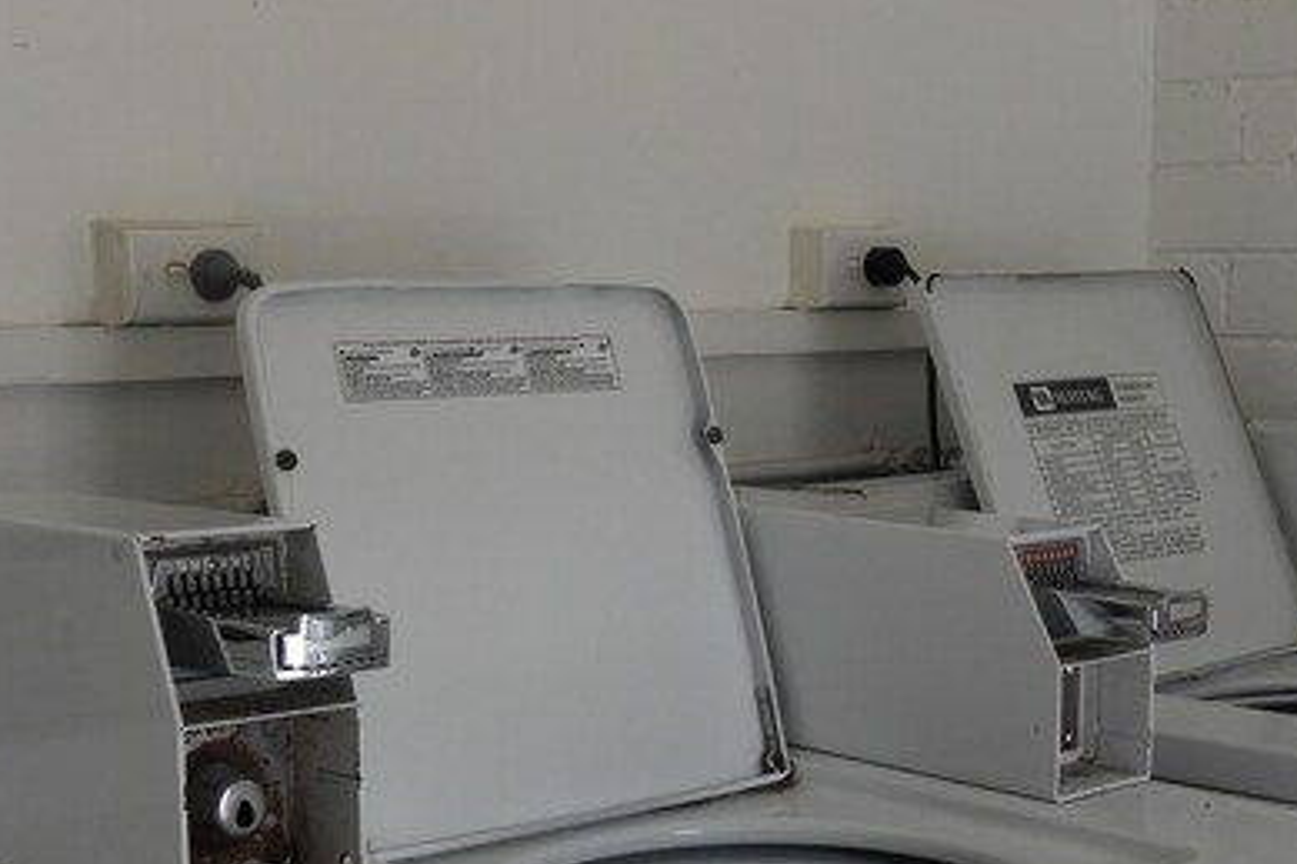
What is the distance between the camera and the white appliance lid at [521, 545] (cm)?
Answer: The camera is 223.1 centimeters from the white appliance lid at [521, 545].
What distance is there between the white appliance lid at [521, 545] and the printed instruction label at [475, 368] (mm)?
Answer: Approximately 131 millimeters.
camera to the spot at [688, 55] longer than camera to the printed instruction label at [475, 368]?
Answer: yes
